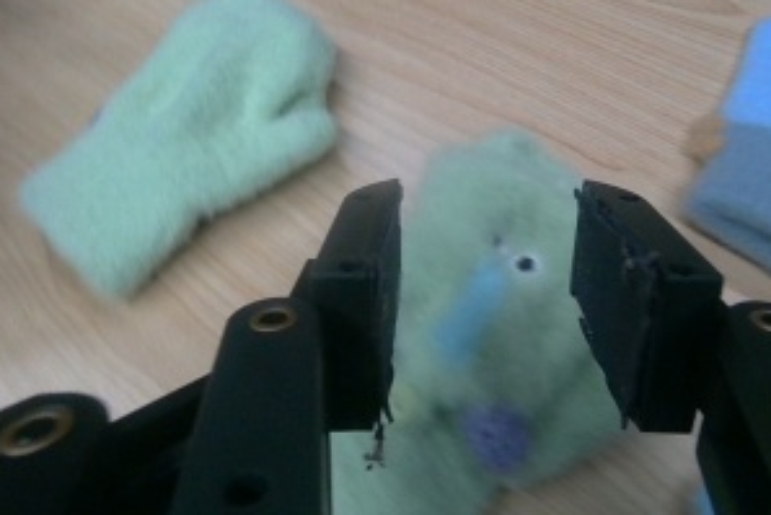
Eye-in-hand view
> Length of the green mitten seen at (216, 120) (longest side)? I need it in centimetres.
10.7cm
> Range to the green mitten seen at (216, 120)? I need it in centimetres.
18.3cm
